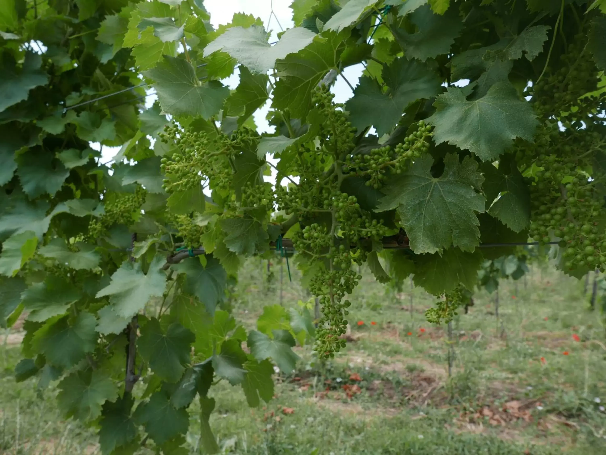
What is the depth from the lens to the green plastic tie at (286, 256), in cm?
116.1
